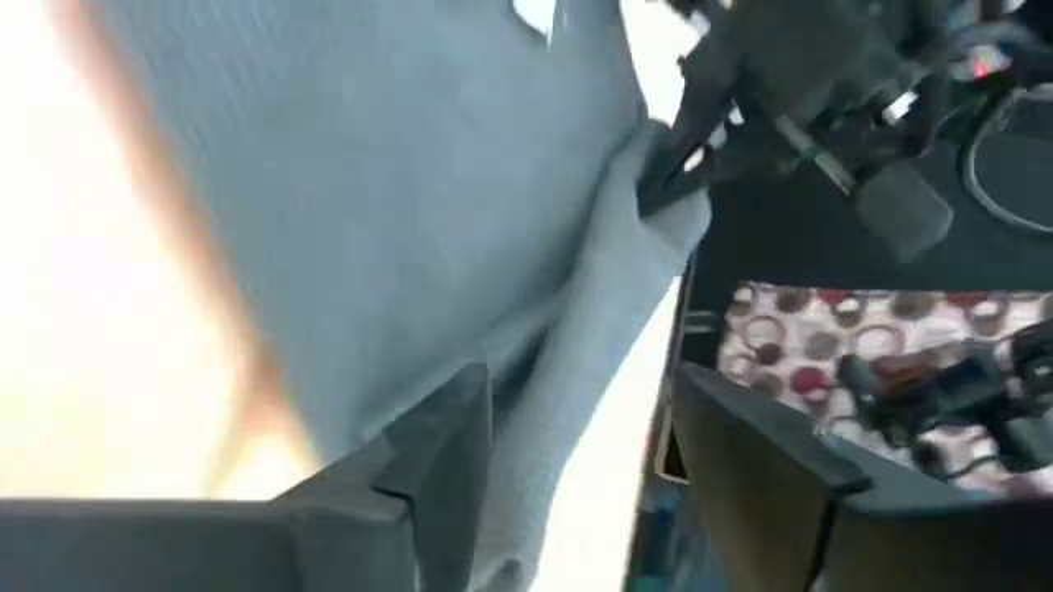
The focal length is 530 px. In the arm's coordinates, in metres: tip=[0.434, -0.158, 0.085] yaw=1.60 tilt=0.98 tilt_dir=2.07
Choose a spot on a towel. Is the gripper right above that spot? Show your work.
Towel: pixel (494, 247)
Where the gripper would land: (345, 371)
Offset right in the picture: about 0.061 m
Offset up in the picture: about 0.044 m
Picture right, in the arm's axes = (cos(yaw), sin(yaw)) = (cos(1.60), sin(1.60)) = (-0.029, 1.000)
Picture up, in the arm's axes = (-sin(yaw), cos(yaw)) = (-1.000, -0.029)
Move = offset right * picture right + offset up * picture up = 0.061 * (-0.029, 1.000) + 0.044 * (-1.000, -0.029) = (-0.046, 0.060) m
Target = tip + move = (0.434, -0.158) + (-0.046, 0.060) = (0.388, -0.098) m
Distance to move = sqrt((-0.046)^2 + 0.060^2) = 0.076 m
Lined up (within 0.02 m)? 0.076 >= 0.02, so no
